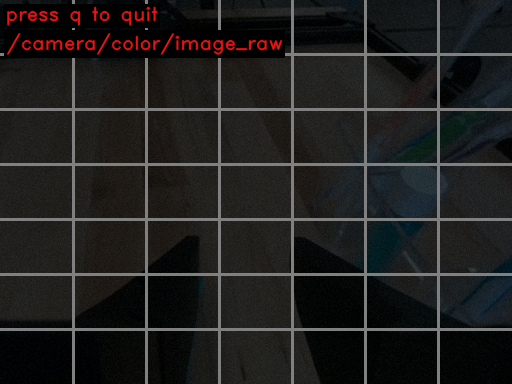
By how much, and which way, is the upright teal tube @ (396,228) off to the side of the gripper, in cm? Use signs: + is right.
+8.6
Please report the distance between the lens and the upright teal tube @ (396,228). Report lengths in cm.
18.2
